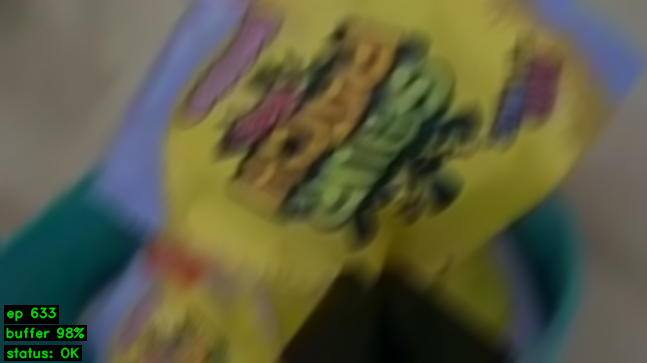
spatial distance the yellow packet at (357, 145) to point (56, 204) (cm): 11.8
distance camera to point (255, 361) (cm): 17.1
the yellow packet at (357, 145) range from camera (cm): 11.5
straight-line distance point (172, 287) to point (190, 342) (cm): 1.6
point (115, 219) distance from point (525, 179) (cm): 13.5
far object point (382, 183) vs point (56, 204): point (56, 204)
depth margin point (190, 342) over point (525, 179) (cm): 6.9
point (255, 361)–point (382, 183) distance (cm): 7.7
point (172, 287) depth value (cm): 18.5
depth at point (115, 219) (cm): 20.7
